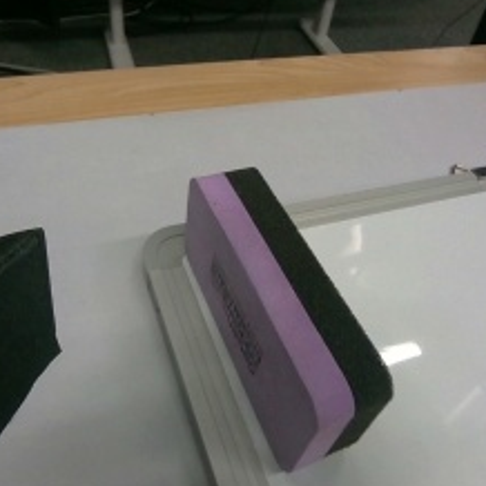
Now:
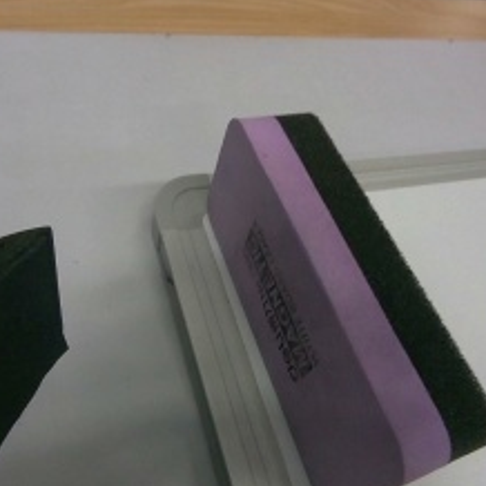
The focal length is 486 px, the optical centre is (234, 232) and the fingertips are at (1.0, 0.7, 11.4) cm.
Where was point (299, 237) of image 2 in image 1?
[241, 260]
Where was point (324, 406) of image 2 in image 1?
[271, 388]
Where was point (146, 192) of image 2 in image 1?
[137, 243]
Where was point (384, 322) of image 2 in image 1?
[304, 315]
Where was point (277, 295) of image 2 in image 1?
[234, 308]
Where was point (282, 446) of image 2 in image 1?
[250, 430]
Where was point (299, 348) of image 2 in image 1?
[252, 347]
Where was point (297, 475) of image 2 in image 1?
[263, 452]
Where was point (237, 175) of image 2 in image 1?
[199, 221]
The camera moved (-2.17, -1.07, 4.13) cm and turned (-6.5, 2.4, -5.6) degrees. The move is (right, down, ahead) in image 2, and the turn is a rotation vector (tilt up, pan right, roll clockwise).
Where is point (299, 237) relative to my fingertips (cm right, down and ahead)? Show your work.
Same point in image 1: (241, 260)
Lens distortion: small
With the camera's turn undone = (241, 260) rotated by (6.5, -2.4, 5.6) degrees = (221, 204)
Shift in x = 221 - 299 = -78 px
Pixels from centre = 221 - 234 = -13 px
Depth = (focal length · move right - pixels from centre · move ahead) / shift = (486 · (-2.17) - (-13) · 4.13) / (-78) = (-1054.62 - (-53.69)) / (-78) = -1000.93 / (-78) = 12.8 cm
Right of the camera = (x - centre x) · depth / focal length = (299 - 234) · 12.8 / 486 = 1.7 cm
Down from the camera = (y - centre y) · depth / focal length = (237 - 232) · 12.8 / 486 = 0.1 cm
Offset = (right, down, depth) - fingertips = (1.7, 0.1, 12.8) - (1.0, 0.7, 11.4) = (0.7, -0.6, 1.4) cm
Between the fingers? no
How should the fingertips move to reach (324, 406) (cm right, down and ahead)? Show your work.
Same point in image 1: (271, 388)
Lens distortion: small
With the camera's turn undone = (271, 388) rotated by (6.5, -2.4, 5.6) degrees = (238, 331)
Shift in x = 238 - 324 = -86 px
Pixels from centre = 238 - 234 = 4 px
Depth = (focal length · move right - pixels from centre · move ahead) / shift = (486 · (-2.17) - 4 · 4.13) / (-86) = (-1054.62 - 16.52) / (-86) = -1071.14 / (-86) = 12.5 cm
Right of the camera = (x - centre x) · depth / focal length = (324 - 234) · 12.5 / 486 = 2.3 cm
Down from the camera = (y - centre y) · depth / focal length = (406 - 232) · 12.5 / 486 = 4.5 cm
Offset = (right, down, depth) - fingertips = (2.3, 4.5, 12.5) - (1.0, 0.7, 11.4) = (1.3, 3.8, 1.1) cm
Between the fingers? no
